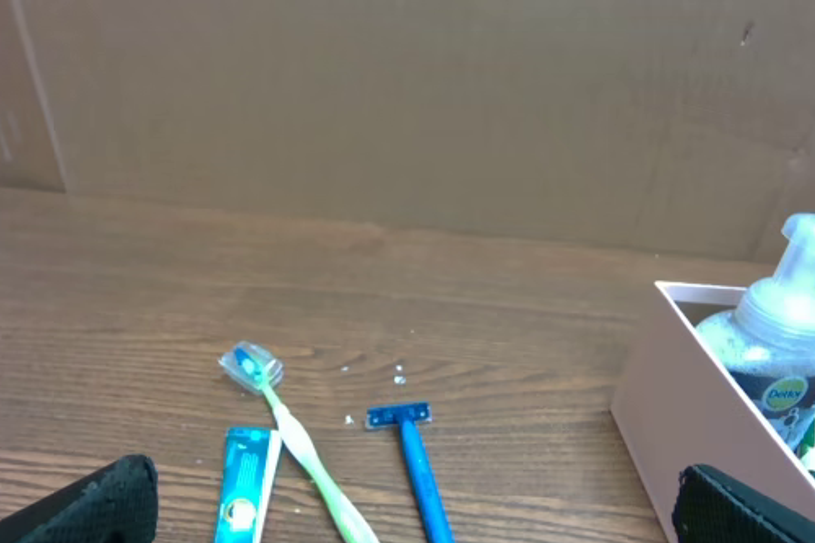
**If this photo were printed on thin paper and held up to a light, would the bottle at 771,343 look to the left or right of the teal printed toothpaste tube when seen from the back?**
left

**Which vertical edge of the frame is the closest one to the teal printed toothpaste tube, right or left?**
left

**In the camera's view, would moving the gripper a little to the right bring it sideways nearer to the bottle at 771,343?**
yes

